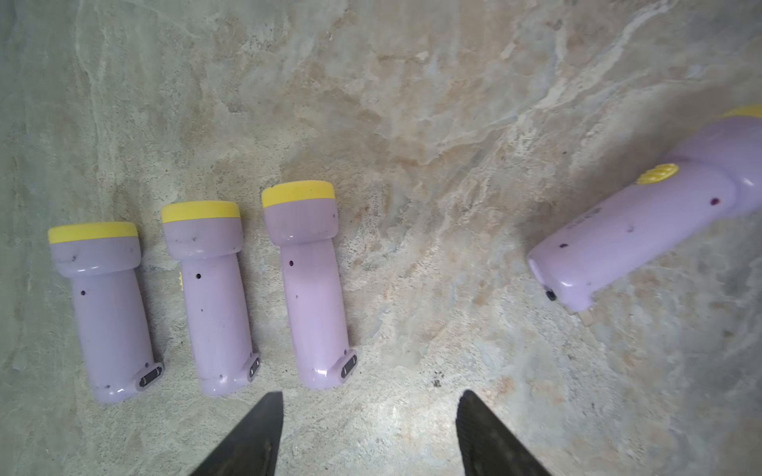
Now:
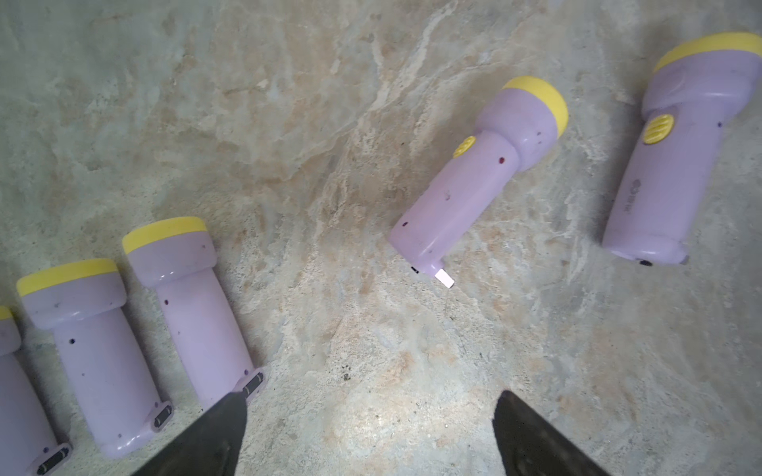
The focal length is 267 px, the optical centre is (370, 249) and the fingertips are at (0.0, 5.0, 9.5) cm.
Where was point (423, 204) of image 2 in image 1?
[590, 228]
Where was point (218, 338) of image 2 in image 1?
[331, 312]
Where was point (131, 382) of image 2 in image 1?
[237, 328]
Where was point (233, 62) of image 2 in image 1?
[396, 26]
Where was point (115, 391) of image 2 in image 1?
[224, 333]
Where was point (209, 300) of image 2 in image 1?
[325, 270]
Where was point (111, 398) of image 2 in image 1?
[219, 339]
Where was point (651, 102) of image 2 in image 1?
out of view
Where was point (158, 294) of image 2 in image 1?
[282, 252]
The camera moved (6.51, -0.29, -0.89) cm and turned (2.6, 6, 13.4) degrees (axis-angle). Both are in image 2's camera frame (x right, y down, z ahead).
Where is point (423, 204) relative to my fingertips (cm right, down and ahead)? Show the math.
In image 1: (590, 228)
Lens distortion: small
Corrected for the turn = (590, 228) rotated by (-2.6, -6, -13.4) degrees = (537, 198)
Parallax in x = 537 − 423 = 114 px
Pixels from centre = 537 − 370 = 167 px
Depth = (focal length × move right − pixels from centre × move ahead) / parallax = (267 × 6.51 − 167 × (-0.89)) / 114 = (1738.17 − (-148.63)) / 114 = 1886.8 / 114 = 16.6 cm
Right of the camera ≈ 3.3 cm
Down from the camera ≈ -2.6 cm
From the fingertips = (right, down, depth) − fingertips = (3.3, -2.6, 16.6) − (0.0, 5.0, 9.5) = (3.3, -7.6, 7.1) cm
If I closed now, would that point be between the fingertips? no
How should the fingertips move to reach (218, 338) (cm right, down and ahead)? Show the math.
In image 1: (331, 312)
Lens distortion: small
Corrected for the turn = (331, 312) rotated by (-2.6, -6, -13.4) degrees = (319, 337)
Parallax in x = 319 − 218 = 101 px
Pixels from centre = 319 − 370 = -51 px
Depth = (focal length × move right − pixels from centre × move ahead) / parallax = (267 × 6.51 − (-51) × (-0.89)) / 101 = (1738.17 − 45.39) / 101 = 1692.78 / 101 = 16.8 cm
Right of the camera ≈ -9.6 cm
Down from the camera ≈ 5.2 cm
From the fingertips = (right, down, depth) − fingertips = (-9.6, 5.2, 16.8) − (0.0, 5.0, 9.5) = (-9.6, 0.2, 7.3) cm
If I closed now, would that point be between the fingertips? no
